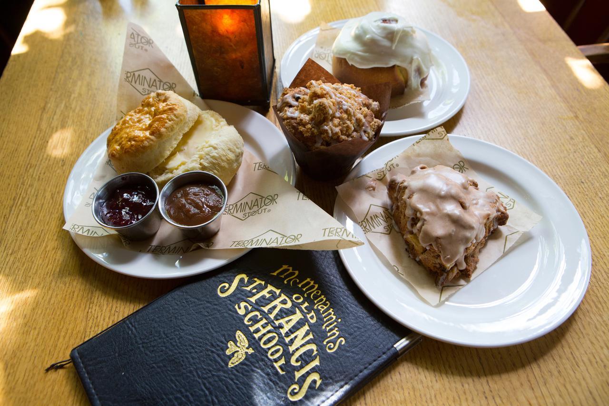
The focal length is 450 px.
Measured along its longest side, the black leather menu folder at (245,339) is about 263 millimetres.
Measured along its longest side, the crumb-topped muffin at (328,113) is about 95 millimetres.
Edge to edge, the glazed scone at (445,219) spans 97 millimetres.
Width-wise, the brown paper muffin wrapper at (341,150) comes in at 96 millimetres.
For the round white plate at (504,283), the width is 204 millimetres.
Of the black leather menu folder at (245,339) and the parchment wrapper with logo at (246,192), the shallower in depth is the black leather menu folder.
